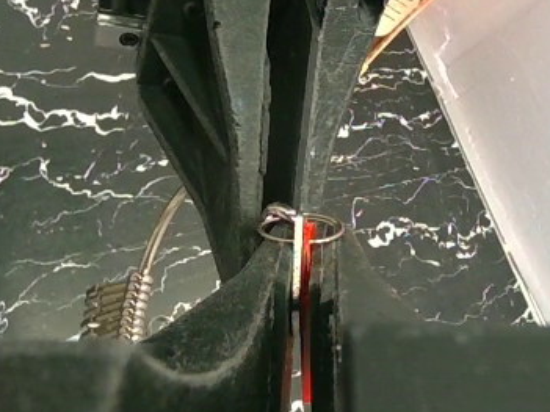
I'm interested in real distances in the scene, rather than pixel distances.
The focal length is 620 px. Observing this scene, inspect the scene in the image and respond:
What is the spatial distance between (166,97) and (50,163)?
14.65 inches

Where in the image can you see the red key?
[304,334]

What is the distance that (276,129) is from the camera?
167 millimetres

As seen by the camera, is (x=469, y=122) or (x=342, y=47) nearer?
(x=342, y=47)

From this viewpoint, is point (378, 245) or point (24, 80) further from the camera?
point (378, 245)

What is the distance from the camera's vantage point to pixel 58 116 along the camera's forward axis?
0.551 m

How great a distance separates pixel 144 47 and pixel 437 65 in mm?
696

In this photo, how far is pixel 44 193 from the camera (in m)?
0.523

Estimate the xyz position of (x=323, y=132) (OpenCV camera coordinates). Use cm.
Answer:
(1.3, -1.9, 16.0)

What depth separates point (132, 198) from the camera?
0.556 m

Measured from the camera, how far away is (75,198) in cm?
53.4

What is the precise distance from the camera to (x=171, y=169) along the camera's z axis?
583 millimetres

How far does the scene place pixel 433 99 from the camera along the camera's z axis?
0.791 metres

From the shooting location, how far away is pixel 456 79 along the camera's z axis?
806mm

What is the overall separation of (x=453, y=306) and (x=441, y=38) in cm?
36.6

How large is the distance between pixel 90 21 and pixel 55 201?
18.5 centimetres

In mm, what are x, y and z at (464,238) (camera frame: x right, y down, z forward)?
(229, 40, 730)

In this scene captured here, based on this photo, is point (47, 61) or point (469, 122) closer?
point (47, 61)
